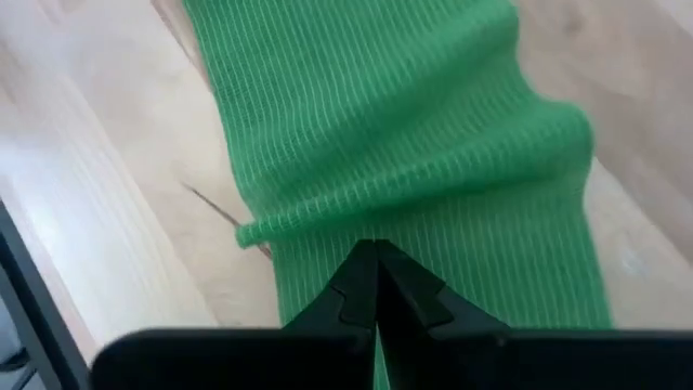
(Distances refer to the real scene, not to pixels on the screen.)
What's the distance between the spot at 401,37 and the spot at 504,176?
57mm
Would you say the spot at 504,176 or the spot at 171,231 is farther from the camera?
The spot at 171,231
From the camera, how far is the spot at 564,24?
111mm
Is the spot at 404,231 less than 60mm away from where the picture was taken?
No
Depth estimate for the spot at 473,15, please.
112mm
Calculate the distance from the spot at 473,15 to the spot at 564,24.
29mm
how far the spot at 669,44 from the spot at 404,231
98mm
